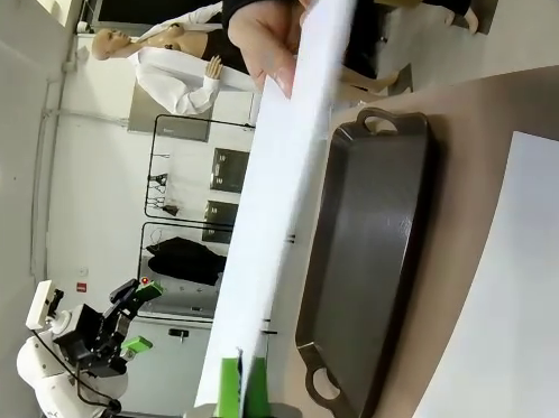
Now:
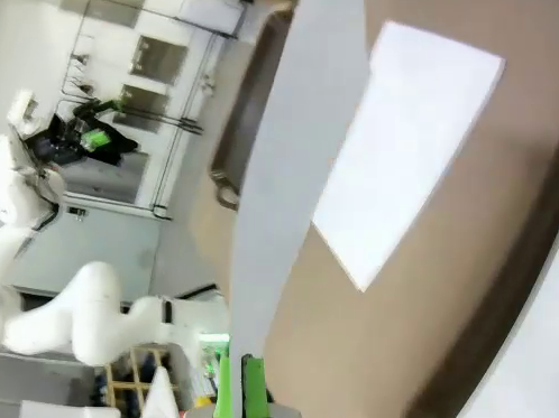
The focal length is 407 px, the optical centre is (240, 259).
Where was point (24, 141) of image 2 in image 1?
[53, 342]
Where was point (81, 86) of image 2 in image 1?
[164, 207]
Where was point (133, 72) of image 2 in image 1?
[214, 187]
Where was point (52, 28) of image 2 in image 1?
[124, 151]
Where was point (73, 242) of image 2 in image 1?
[177, 364]
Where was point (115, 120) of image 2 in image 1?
[204, 237]
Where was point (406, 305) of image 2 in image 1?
out of view
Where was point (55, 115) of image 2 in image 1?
[86, 308]
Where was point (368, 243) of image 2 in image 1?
out of view
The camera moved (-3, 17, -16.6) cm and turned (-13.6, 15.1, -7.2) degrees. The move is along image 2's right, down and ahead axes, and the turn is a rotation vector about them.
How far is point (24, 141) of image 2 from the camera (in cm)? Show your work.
In image 1: (53, 342)
Lens distortion: too large to triangulate
Depth ≈ 62.8 cm
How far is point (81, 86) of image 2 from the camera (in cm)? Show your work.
In image 1: (164, 207)
Lens distortion: too large to triangulate
Depth ≈ 379.7 cm
